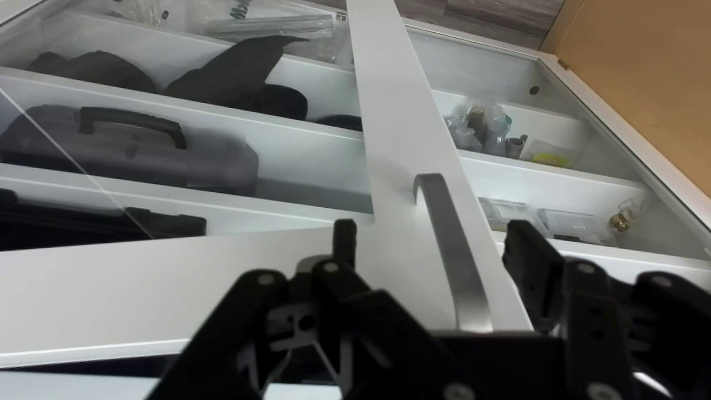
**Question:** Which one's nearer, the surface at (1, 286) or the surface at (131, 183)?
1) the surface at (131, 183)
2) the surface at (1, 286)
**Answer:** 2) the surface at (1, 286)

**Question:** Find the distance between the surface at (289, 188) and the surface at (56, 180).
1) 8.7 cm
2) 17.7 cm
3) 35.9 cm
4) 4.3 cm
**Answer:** 3) 35.9 cm

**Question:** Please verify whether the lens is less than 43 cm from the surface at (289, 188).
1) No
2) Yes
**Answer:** 1) No

